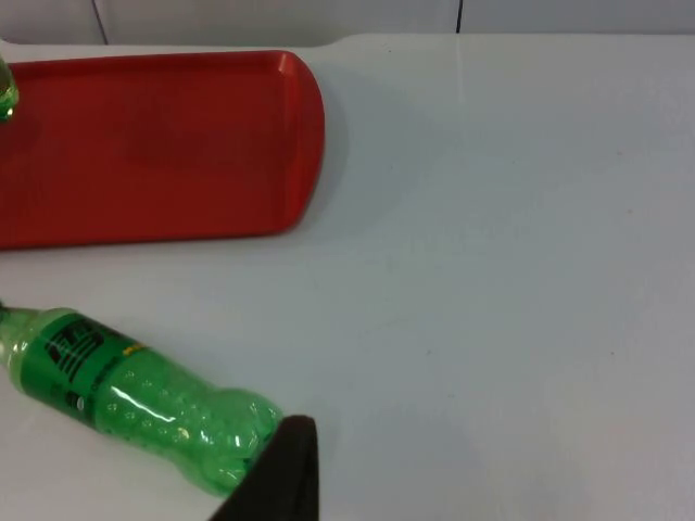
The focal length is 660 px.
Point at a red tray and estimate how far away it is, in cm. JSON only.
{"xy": [134, 149], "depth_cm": 61.0}
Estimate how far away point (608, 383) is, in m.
0.442
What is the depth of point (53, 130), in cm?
62.9
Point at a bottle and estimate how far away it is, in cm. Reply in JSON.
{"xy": [63, 358], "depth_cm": 39.7}
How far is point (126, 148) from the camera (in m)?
0.611
